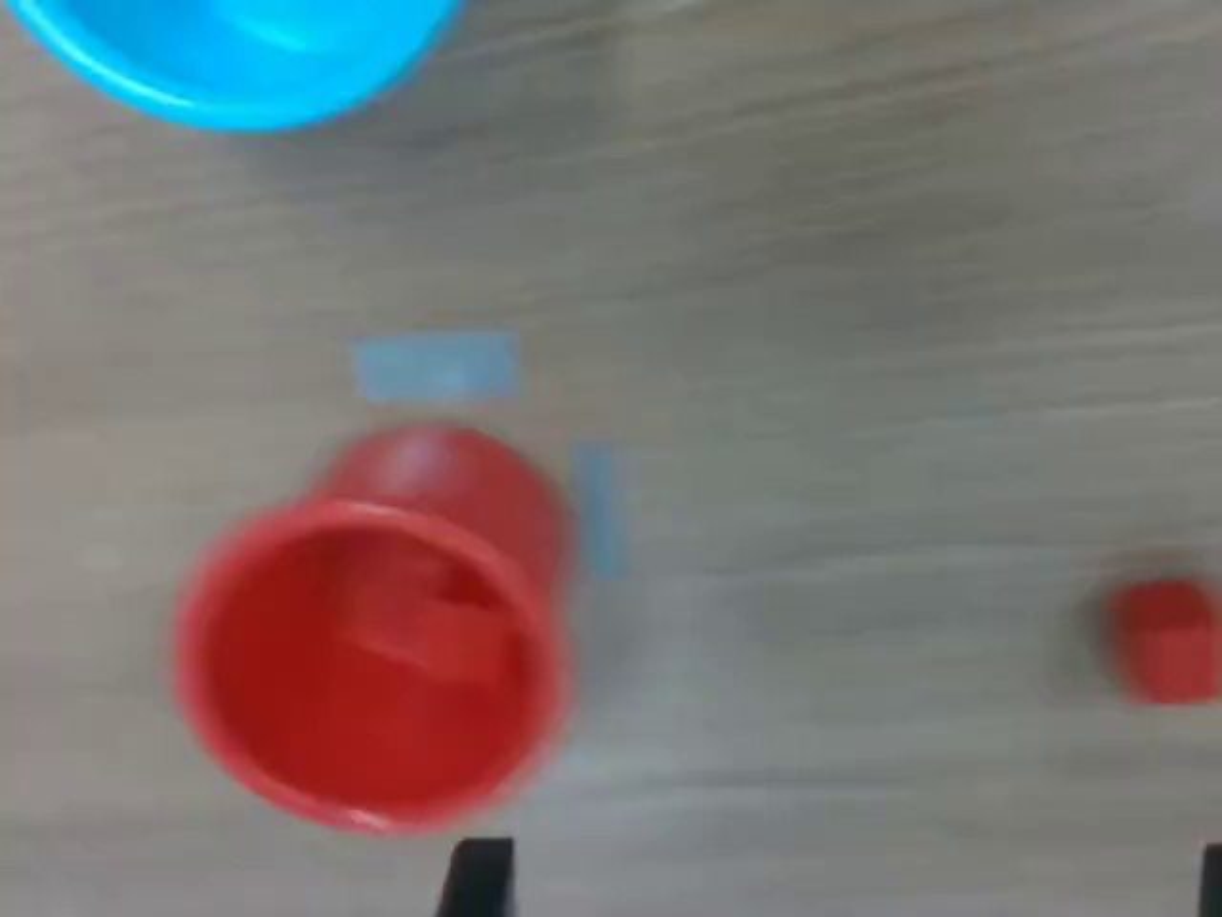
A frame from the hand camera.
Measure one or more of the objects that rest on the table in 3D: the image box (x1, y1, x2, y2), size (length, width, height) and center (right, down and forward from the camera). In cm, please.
1. red cup: [174, 426, 571, 831], [9.1, 8.9, 7.3], [-5.6, 3.7, 31.1] cm

